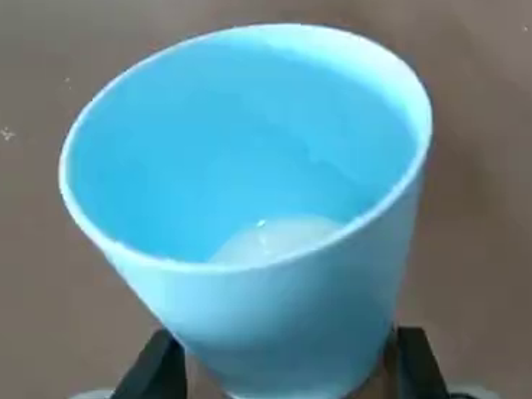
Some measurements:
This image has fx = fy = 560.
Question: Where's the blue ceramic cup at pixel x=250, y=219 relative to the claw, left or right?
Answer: I'm going with left.

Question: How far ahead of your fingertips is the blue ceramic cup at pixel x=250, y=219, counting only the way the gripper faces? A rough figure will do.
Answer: About 0.02 metres, forward only.

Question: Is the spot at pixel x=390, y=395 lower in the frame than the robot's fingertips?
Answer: Yes.

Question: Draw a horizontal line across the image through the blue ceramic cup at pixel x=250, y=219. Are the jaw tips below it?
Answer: Yes.

